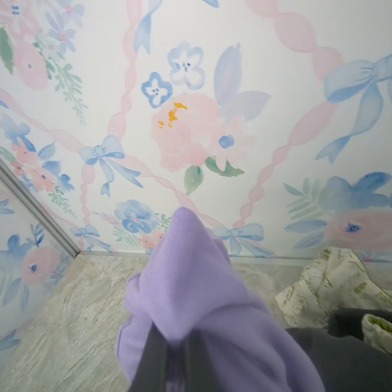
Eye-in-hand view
[request] Measure the point at x=52, y=373 to the point at x=193, y=302, straight line. In cm, please. Leave out the unit.
[reply] 70.3
[request] which one closer to camera, the point at x=292, y=119 or the point at x=193, y=302?
[reply] point at x=193, y=302
[request] what depth is the point at x=75, y=286 at
In cm, please. Leave out the unit.
[reply] 73.3
[request] How long would a straight line from the point at x=388, y=91 to the point at x=75, y=286 be (cm)? Leave out the unit.
[reply] 91.7
[request] Is it the case that the point at x=388, y=91 lies farther from the camera than the point at x=229, y=157?
[reply] Nope.
[request] Tell me the distance from the camera to the point at x=52, y=373. In cm, please. Leave out the unit.
[reply] 53.5
